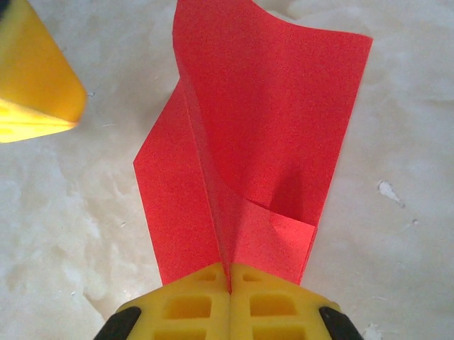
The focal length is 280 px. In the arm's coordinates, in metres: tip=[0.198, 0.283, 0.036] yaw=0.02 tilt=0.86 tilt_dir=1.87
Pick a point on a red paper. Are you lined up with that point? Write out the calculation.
Red paper: at (235, 161)
Where the gripper would land if it went straight down: (247, 278)
Offset right in the image ≈ -0.003 m
Offset up in the image ≈ 0.053 m
Image right, in the arm's axes = (cos(yaw), sin(yaw)) = (cos(0.02), sin(0.02)) = (1.000, 0.020)
Image up, in the arm's axes = (-sin(yaw), cos(yaw)) = (-0.020, 1.000)
Move = offset right × image right + offset up × image up = -0.003 × (1.000, 0.020) + 0.053 × (-0.020, 1.000) = (-0.004, 0.053) m
Target = tip + move = (0.198, 0.283) + (-0.004, 0.053) = (0.194, 0.336) m
Distance to move = √((-0.004)² + 0.053²) = 0.053 m
Lined up (within 0.02 m)? 0.053 ≥ 0.02, so no
